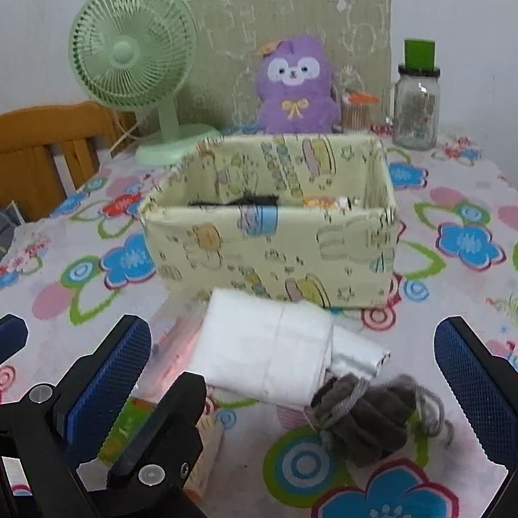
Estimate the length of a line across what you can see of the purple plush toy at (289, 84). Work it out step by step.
Actual size ≈ 13.2 cm
Opposite edges: (256, 87), (332, 82)
Size in pixels = √((332 − 256)² + (87 − 82)²) = 76 px
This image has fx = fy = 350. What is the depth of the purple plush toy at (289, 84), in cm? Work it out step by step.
Depth = focal length × actual size / size in pixels = 350 × 13.2 / 76 = 60.8 cm
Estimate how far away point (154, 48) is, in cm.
43.5
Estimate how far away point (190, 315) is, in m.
0.27
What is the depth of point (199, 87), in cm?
67.8
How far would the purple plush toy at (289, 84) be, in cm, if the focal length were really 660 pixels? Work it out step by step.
Depth = focal length × actual size / size in pixels = 660 × 13.2 / 76 = 114.6 cm
